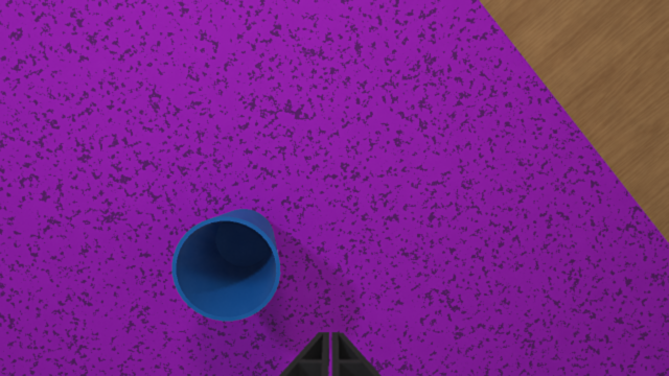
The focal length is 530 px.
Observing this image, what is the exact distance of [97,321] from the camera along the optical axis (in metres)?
0.479

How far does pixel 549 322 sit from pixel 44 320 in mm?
457

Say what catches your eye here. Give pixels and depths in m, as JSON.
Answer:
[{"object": "cup", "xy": [228, 265], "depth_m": 0.464}]

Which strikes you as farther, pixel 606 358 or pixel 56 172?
pixel 606 358

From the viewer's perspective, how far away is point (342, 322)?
486mm

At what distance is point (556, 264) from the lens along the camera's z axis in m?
0.485

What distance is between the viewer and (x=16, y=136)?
453 mm

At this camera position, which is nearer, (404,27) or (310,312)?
(404,27)

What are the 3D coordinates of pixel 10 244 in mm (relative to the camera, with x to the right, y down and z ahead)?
(-282, 50, 466)

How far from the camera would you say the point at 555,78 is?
3.897 ft

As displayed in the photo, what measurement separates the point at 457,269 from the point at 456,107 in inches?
5.74

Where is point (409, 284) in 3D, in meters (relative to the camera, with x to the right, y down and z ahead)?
(0.068, 0.087, 0.483)

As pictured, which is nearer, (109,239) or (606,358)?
(109,239)

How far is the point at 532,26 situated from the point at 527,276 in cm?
85.1

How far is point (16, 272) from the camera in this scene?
470 mm

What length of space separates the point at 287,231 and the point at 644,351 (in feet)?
1.153

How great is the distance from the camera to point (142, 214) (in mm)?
466

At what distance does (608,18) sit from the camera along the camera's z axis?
1.173 meters
